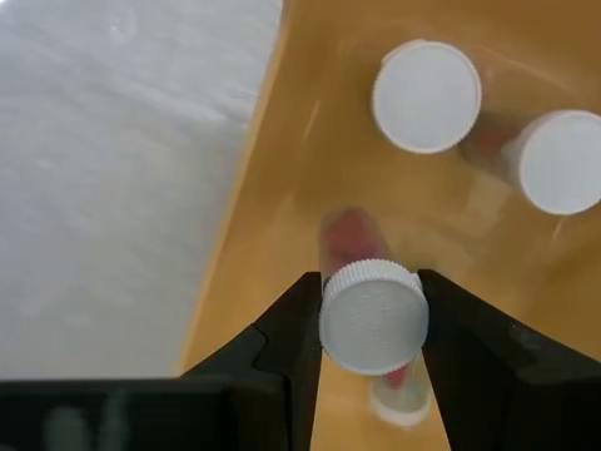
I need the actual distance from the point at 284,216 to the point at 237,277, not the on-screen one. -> 0.032 m
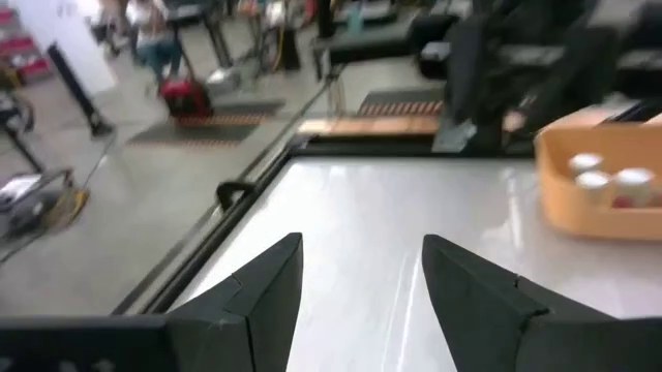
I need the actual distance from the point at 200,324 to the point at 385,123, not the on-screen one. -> 0.689 m
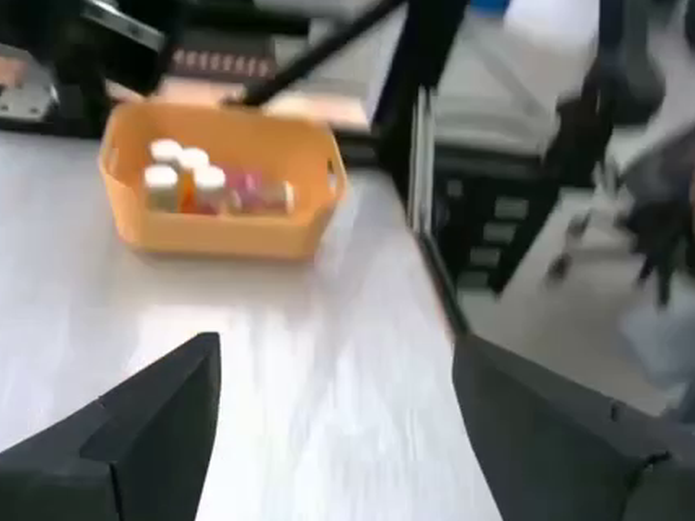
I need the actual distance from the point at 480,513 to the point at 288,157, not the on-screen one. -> 0.357 m
